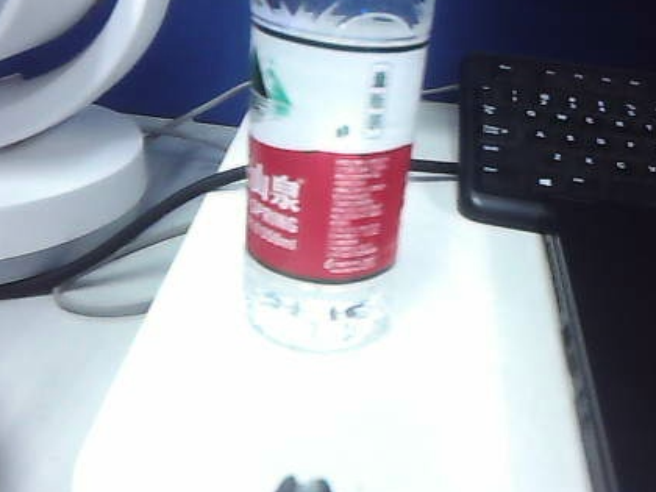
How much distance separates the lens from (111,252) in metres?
0.403

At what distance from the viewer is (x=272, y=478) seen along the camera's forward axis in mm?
226

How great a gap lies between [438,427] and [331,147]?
0.103 meters

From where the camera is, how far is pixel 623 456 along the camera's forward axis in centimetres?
22.0

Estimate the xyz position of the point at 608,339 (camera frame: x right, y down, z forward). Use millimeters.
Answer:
(107, 36, 269)

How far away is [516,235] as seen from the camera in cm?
37.4

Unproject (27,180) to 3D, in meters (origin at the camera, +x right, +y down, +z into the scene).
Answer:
(-0.162, -0.036, 0.396)

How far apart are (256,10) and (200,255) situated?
0.439ft

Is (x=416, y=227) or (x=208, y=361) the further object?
(x=416, y=227)

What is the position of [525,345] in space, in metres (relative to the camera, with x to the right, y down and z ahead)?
(0.081, 0.041, 0.291)

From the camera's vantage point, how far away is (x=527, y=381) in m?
0.272

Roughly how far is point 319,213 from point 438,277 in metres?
0.101

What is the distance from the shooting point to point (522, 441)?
245mm

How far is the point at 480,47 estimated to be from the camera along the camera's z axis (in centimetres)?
56.3

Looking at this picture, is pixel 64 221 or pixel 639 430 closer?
pixel 639 430

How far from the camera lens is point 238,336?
0.931 feet

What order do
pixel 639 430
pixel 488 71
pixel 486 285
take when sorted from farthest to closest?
pixel 488 71, pixel 486 285, pixel 639 430

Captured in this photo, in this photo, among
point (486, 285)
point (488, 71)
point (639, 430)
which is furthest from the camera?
point (488, 71)

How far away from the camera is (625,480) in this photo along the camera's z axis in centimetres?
21.3

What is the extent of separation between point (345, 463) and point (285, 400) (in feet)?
0.113

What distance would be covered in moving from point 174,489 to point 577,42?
1.561ft

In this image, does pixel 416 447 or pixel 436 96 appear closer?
pixel 416 447

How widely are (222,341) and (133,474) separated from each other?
6.7 centimetres
